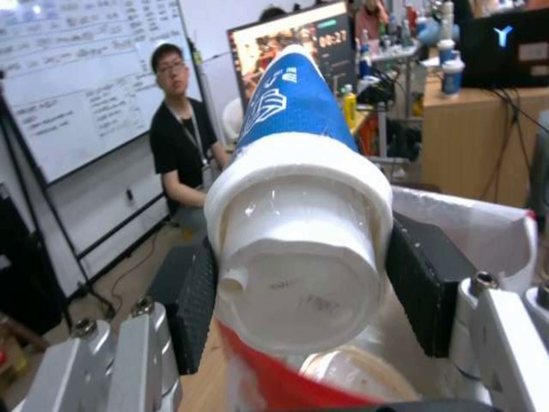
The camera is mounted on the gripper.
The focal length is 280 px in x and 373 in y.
Checking: how far is the spot at pixel (441,170) from my camera right now? Round it. Reply in plain English.
That's 136 centimetres.

Checking: how far is the spot at pixel (289,345) from my camera right now? Round it. Reply in plain English.
That's 12 centimetres.

Checking: how far is the spot at pixel (257,51) from my camera right now? Round it. Reply in plain English.
That's 123 centimetres.

Checking: how far is the spot at pixel (148,198) from my camera right now? Round it. Reply in plain English.
That's 254 centimetres.

Checking: how far is the spot at pixel (275,24) from my camera right now? Round it. Reply in plain English.
That's 122 centimetres.

Checking: how far is the spot at pixel (142,151) from my camera right now? Round it. Reply in plain English.
That's 244 centimetres.

Given 400 centimetres, is the spot at pixel (125,25) nearer the camera than that?
yes

